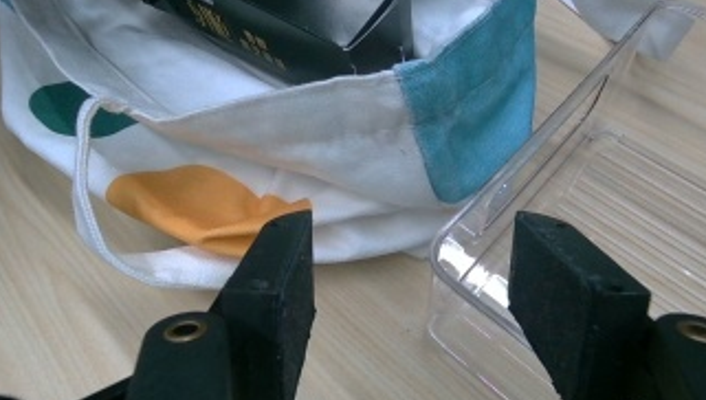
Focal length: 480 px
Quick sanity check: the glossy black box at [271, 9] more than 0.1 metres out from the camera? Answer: Yes
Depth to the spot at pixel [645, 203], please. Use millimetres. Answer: Approximately 227 millimetres
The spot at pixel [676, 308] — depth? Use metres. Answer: Approximately 0.199 metres
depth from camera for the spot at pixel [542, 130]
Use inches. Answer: Approximately 6.5 inches
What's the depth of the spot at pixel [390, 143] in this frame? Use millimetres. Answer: Approximately 170 millimetres
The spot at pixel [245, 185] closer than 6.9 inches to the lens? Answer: No
